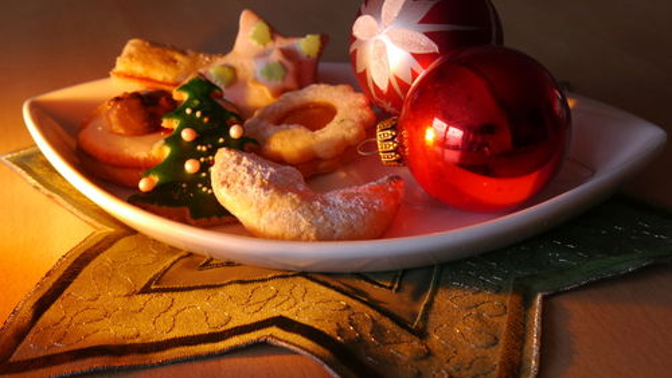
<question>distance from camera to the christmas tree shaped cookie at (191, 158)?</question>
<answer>Measured from the camera, the christmas tree shaped cookie at (191, 158) is 40.4 centimeters away.</answer>
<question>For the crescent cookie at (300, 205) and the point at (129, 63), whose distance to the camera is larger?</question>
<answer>In this photo, of the crescent cookie at (300, 205) and the point at (129, 63), the more distant one is the point at (129, 63).</answer>
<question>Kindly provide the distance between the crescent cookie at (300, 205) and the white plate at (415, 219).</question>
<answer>The real-world distance between the crescent cookie at (300, 205) and the white plate at (415, 219) is approximately 4.7 centimeters.</answer>
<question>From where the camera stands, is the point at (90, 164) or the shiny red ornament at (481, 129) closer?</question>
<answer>Of the point at (90, 164) and the shiny red ornament at (481, 129), the shallower in depth is the shiny red ornament at (481, 129).</answer>
